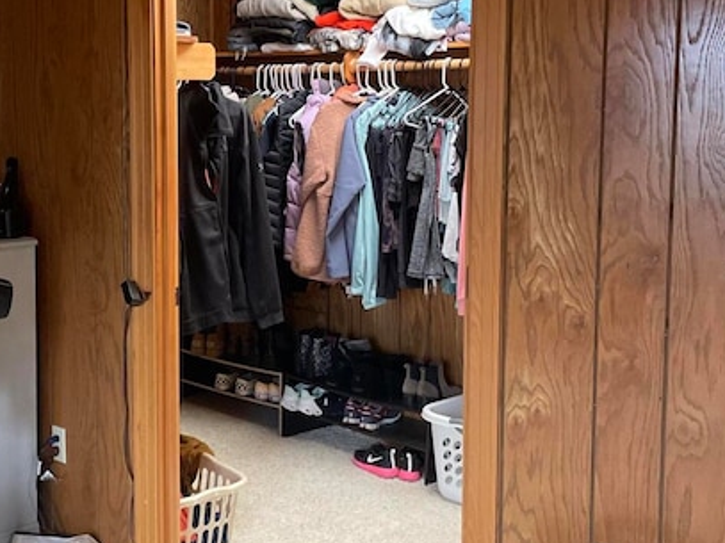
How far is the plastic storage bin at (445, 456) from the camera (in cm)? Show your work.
Edge pixels: (453, 396), (453, 504)
Actual size across the view ≈ 37.8 cm
Size in pixels = 504 - 396 = 108 px
Focal length ≈ 1100 px
Distance from the camera = focal length * actual size / size in pixels = 1100 * 37.8 / 108 = 385.0 cm
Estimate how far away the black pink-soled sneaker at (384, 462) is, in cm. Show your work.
Edge pixels: (353, 456), (423, 467)
Actual size across the view ≈ 26.6 cm
Size in pixels = sqrt((423 - 353)^2 + (467 - 456)^2) = 71 px
Distance from the camera = focal length * actual size / size in pixels = 1100 * 26.6 / 71 = 412.1 cm
